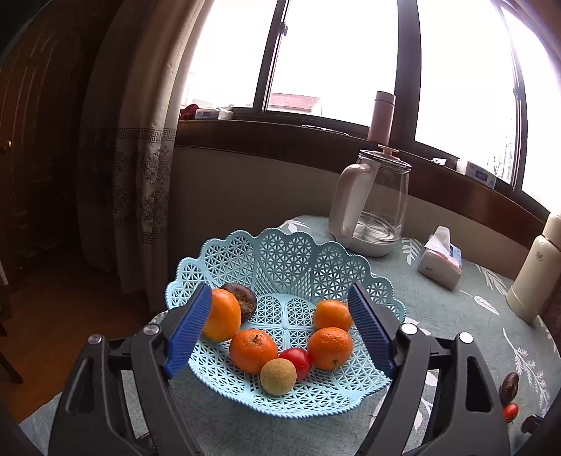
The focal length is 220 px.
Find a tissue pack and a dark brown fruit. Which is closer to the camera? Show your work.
Tissue pack: at (441, 260), depth ≈ 31.6 cm
Dark brown fruit: at (244, 295), depth ≈ 20.2 cm
Comparison: 20.2 < 31.6
Closer to the camera: dark brown fruit
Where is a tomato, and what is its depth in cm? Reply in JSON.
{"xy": [298, 356], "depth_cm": 15.0}
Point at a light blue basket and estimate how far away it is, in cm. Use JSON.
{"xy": [291, 273], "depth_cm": 26.4}
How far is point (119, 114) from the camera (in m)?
0.631
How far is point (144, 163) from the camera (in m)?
0.664
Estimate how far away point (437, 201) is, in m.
0.491
